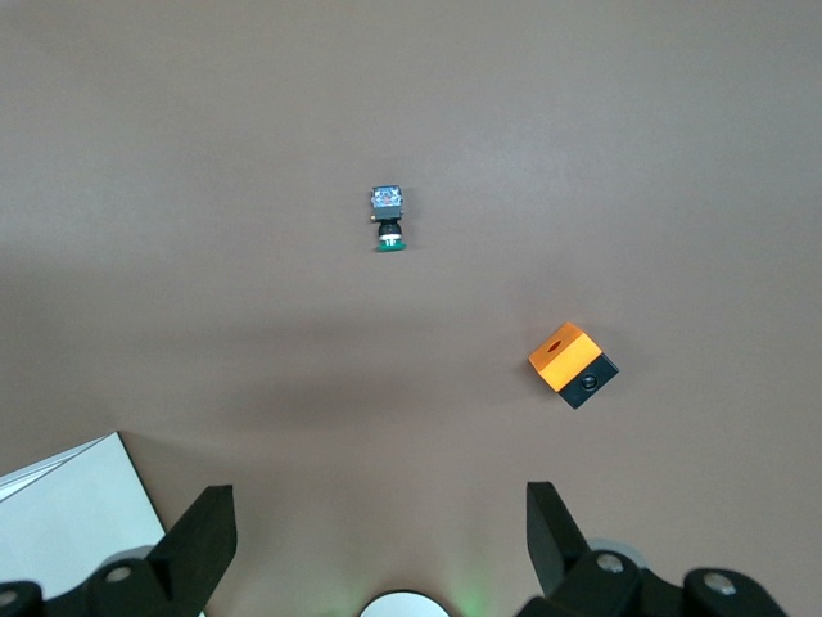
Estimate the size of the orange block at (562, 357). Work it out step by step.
Physical size ≈ 7.1 cm
Endpoints: (541, 376), (586, 336)
Apparent size = √((586 − 541)² + (376 − 336)²) = 60 px
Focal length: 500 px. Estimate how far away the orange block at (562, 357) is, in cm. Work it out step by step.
Distance from the camera = focal length × physical size ÷ apparent size = 500 × 7.1 ÷ 60 = 59.2 cm
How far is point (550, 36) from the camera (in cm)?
59.9
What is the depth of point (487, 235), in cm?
64.2
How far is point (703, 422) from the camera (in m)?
0.67
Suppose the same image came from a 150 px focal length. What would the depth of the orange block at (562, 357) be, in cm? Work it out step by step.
Distance from the camera = focal length × physical size ÷ apparent size = 150 × 7.1 ÷ 60 = 17.8 cm
